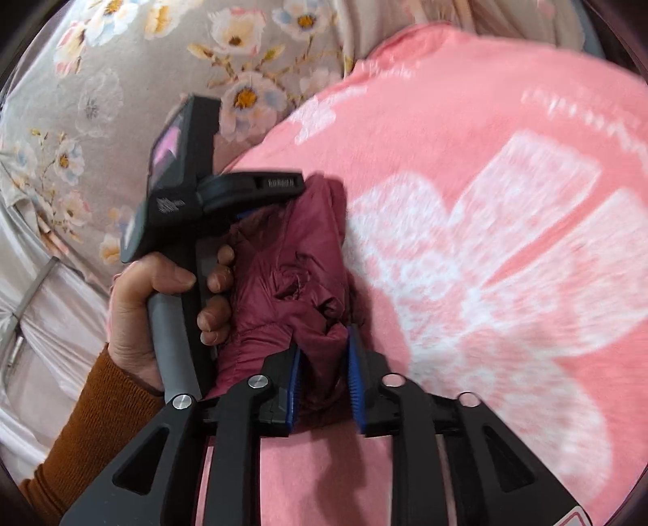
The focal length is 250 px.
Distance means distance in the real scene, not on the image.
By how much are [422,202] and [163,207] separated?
0.177 m

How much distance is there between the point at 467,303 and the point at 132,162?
85.4cm

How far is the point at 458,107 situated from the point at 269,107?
585mm

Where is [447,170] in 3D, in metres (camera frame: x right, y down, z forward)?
(0.102, -0.085, 0.180)

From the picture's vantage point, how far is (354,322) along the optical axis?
161 millimetres

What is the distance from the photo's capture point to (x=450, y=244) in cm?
14.6

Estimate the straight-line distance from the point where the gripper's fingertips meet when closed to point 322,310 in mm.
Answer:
19

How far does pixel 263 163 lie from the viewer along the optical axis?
21.69 inches

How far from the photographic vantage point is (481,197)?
0.147m

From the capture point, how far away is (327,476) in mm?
106

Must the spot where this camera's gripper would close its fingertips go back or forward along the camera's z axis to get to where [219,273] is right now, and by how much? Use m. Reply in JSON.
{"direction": "forward", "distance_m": 0.031}

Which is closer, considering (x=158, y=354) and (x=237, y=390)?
(x=237, y=390)

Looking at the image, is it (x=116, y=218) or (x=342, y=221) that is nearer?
(x=342, y=221)

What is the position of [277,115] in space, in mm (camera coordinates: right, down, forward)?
(-146, -476, 644)

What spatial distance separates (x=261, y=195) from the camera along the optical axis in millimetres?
152

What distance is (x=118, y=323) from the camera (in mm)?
116

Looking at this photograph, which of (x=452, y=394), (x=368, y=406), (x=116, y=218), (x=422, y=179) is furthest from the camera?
(x=116, y=218)

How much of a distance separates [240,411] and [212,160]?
0.152 metres

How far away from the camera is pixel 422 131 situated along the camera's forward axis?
237mm

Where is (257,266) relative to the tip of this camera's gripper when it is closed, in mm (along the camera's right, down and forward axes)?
(-47, -40, 37)

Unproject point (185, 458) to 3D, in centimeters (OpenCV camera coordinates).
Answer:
(-3.9, 5.2, 4.7)

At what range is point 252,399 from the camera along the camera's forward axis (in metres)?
0.070

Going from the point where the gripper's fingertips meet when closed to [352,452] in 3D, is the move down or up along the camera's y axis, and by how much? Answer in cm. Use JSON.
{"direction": "down", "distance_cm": 6.0}

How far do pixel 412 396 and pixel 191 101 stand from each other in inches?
8.61

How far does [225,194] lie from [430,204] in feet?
0.471

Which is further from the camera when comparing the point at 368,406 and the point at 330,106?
the point at 330,106

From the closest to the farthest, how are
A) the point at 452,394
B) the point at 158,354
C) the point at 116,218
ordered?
the point at 452,394 → the point at 158,354 → the point at 116,218
